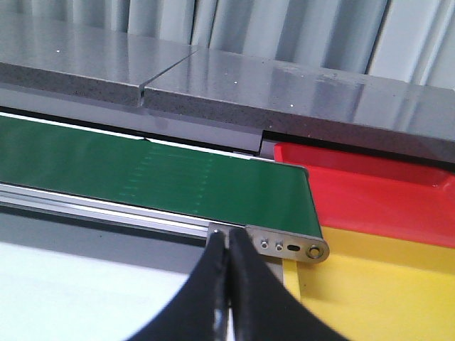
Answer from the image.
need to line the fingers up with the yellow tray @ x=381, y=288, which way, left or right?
right
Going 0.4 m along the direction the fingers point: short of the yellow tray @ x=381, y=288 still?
no
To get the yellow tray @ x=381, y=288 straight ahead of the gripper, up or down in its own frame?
down
